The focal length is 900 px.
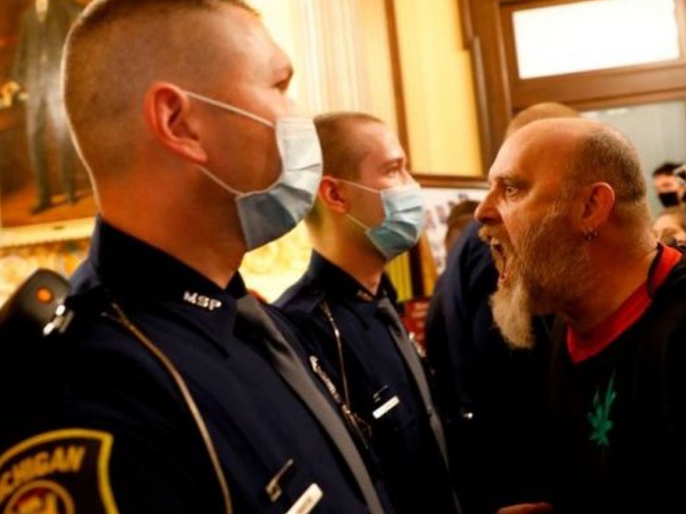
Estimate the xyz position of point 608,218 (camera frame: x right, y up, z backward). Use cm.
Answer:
(60, 9, -199)

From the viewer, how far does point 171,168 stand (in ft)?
4.41

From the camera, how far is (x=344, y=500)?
1.30m

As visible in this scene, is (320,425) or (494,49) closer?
(320,425)

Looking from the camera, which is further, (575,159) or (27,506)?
(575,159)

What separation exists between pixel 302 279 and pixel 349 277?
0.13 metres

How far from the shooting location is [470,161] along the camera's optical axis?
7.37 meters

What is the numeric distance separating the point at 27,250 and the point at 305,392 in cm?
453

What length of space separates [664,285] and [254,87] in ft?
3.08

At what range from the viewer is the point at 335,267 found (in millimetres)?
2372

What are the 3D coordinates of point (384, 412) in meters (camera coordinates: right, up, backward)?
(0.10, -0.37, -2.11)

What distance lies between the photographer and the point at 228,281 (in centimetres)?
146

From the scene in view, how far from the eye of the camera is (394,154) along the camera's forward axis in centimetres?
258

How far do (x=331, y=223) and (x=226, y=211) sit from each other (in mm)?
1120

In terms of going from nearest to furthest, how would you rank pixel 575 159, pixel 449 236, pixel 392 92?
pixel 575 159, pixel 449 236, pixel 392 92

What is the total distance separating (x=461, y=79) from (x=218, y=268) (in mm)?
6327

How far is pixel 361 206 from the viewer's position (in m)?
2.51

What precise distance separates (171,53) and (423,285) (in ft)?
14.3

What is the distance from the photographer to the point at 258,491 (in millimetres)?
1167

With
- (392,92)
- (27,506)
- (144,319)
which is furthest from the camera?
(392,92)

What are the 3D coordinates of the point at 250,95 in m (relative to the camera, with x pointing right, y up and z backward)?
(-0.15, 0.26, -1.43)

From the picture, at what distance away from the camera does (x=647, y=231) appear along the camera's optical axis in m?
2.02

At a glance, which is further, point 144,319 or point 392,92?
point 392,92
